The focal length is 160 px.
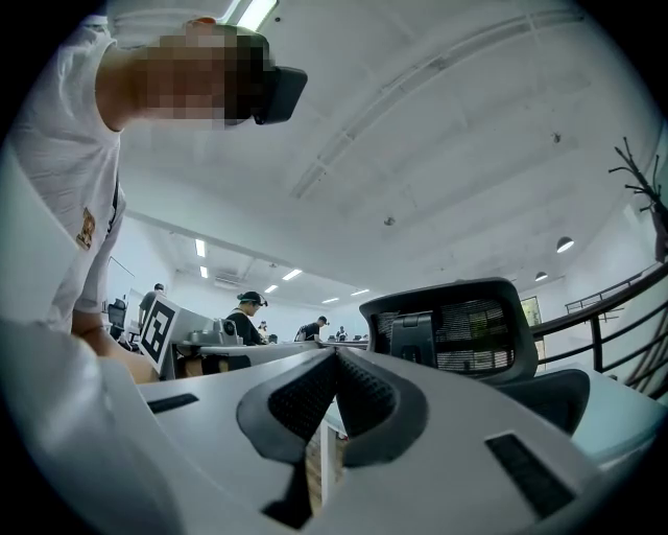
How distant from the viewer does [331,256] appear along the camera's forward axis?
4.036 m

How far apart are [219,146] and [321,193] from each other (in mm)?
2597

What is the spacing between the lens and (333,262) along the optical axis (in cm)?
403.6

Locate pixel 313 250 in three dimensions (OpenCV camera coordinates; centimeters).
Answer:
(-52.0, -39.0, 374.1)

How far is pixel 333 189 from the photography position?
3761mm

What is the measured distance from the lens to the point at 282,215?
3424 millimetres

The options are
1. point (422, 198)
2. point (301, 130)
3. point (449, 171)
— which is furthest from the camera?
point (422, 198)

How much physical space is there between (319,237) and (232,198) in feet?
7.216

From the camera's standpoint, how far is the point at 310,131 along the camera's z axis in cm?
236.8

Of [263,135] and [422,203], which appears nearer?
[263,135]

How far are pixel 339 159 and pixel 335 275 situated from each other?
2.730 meters

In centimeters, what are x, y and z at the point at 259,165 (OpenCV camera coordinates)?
(-166.0, -220.6, 291.9)

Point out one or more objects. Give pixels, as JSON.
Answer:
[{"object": "office chair", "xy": [458, 325]}]

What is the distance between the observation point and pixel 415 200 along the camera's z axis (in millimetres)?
3907

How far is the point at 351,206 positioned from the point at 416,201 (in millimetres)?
1858

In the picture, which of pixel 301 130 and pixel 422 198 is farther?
pixel 422 198

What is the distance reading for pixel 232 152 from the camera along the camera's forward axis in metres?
2.517

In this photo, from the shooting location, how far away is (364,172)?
337.2cm
